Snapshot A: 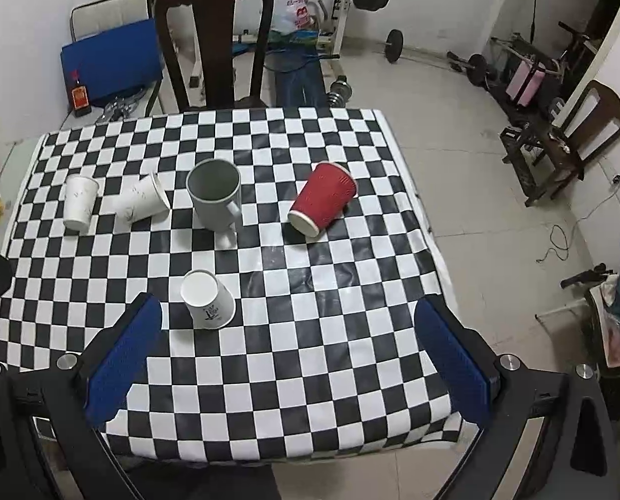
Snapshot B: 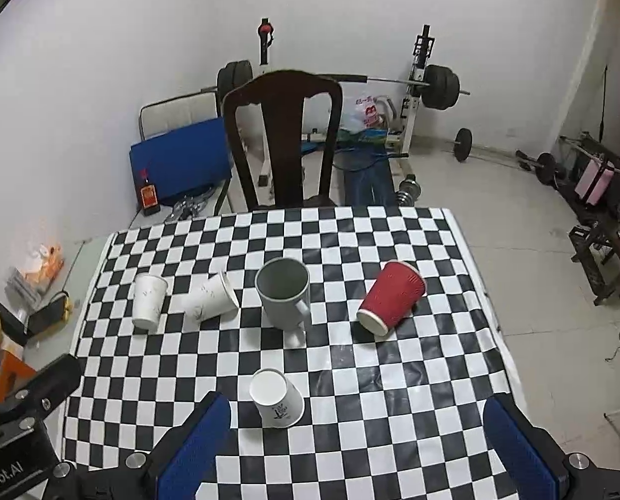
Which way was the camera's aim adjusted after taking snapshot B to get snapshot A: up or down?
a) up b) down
b) down
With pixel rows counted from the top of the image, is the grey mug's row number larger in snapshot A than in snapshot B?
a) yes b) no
b) no
